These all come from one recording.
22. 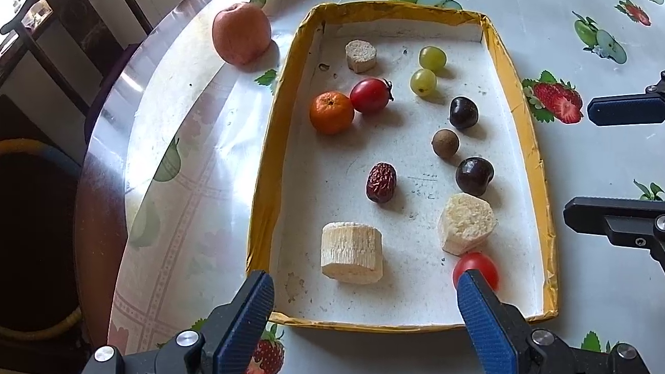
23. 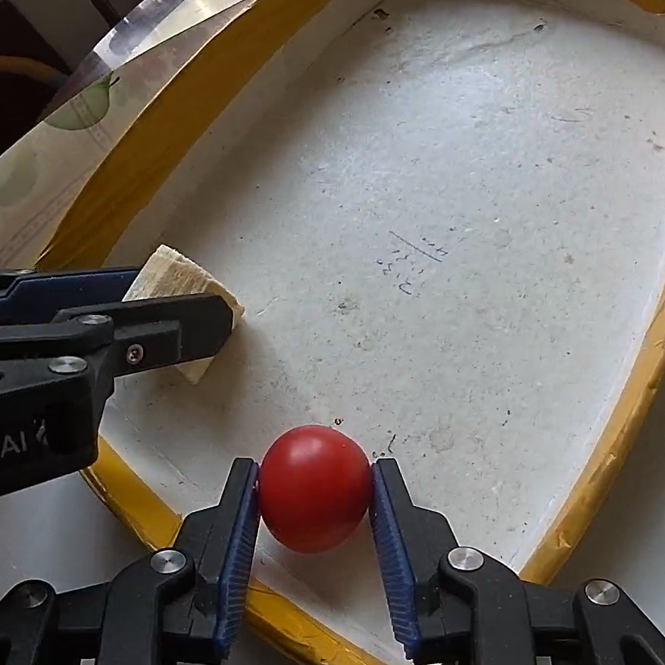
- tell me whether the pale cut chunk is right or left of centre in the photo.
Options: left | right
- left
